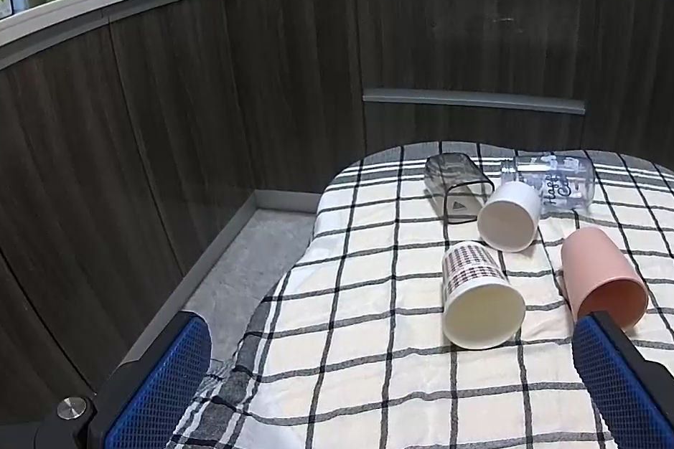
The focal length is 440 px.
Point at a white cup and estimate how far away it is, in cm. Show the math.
Pixel: (486, 306)
Edges: (443, 295), (521, 295)
Size in pixels = 521 − 443 = 78 px
Actual size ≈ 6.7 cm
Distance from the camera = focal length × actual size ÷ size in pixels = 440 × 6.7 ÷ 78 = 37.8 cm
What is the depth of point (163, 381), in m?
0.08
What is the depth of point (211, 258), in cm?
117.2
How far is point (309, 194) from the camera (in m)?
1.38
